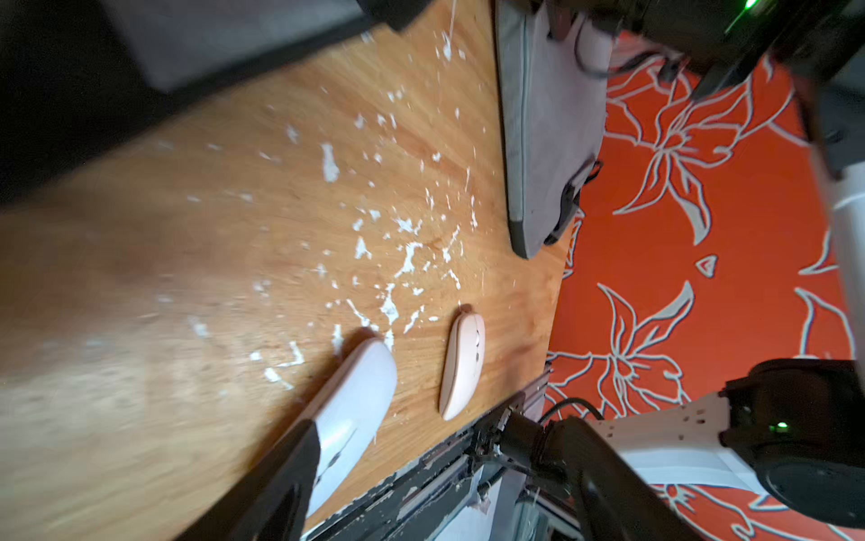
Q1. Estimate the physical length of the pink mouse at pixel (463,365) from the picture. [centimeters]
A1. 11.1 centimetres

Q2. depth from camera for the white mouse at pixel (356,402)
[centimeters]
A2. 19.3 centimetres

